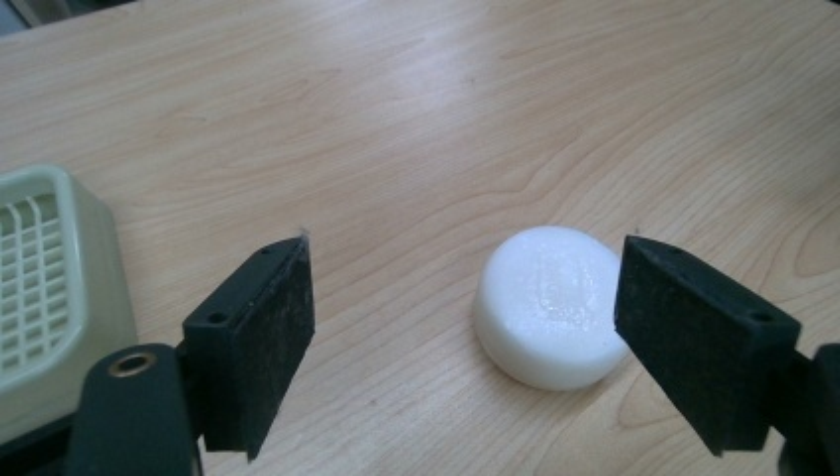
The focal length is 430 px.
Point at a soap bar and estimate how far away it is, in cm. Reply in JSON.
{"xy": [549, 340], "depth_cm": 15.7}
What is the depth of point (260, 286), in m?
0.076
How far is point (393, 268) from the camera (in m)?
0.216
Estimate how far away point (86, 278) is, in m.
0.180
